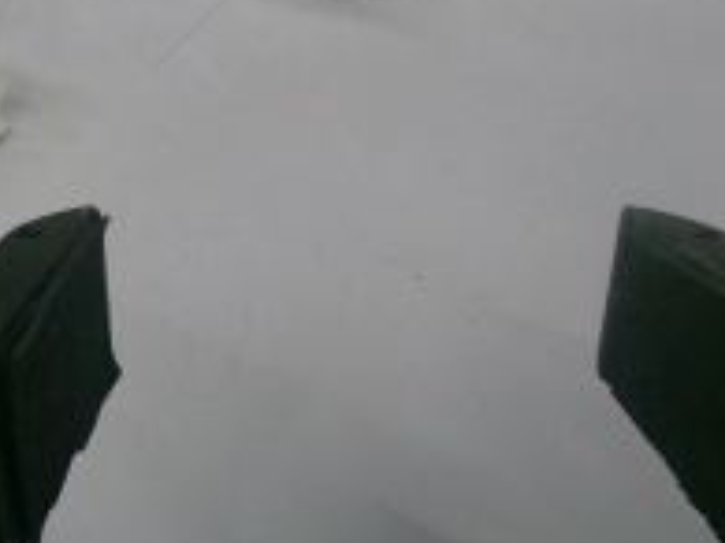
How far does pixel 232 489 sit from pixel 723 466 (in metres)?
0.082

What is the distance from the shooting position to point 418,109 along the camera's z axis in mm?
201

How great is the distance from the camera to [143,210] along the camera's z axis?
184mm

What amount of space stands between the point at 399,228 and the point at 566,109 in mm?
55

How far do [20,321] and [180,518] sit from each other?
0.074 metres

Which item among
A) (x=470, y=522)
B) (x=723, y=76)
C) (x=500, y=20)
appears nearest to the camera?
(x=470, y=522)

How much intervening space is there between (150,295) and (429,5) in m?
0.122

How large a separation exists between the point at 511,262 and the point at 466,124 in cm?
4.5

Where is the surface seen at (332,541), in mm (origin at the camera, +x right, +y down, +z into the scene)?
(-5, 43, 132)

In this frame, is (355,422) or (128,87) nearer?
(355,422)

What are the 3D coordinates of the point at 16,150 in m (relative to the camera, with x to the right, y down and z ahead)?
(-0.090, -0.031, 0.201)

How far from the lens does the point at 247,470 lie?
140mm

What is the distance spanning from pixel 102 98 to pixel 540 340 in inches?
5.26

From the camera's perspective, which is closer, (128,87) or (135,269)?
(135,269)

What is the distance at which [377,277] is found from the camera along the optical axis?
0.167 meters

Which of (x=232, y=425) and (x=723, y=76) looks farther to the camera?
(x=723, y=76)

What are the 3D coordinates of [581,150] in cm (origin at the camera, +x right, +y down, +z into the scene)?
(4.9, -2.8, 18.8)

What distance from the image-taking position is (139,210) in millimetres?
184

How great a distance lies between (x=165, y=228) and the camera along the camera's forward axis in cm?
18.0

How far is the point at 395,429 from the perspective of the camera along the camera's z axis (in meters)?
0.144

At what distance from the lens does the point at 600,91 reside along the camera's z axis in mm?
202

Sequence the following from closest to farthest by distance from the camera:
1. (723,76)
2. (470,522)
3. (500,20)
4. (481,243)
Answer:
(470,522), (481,243), (723,76), (500,20)

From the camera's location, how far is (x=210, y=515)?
5.34 inches
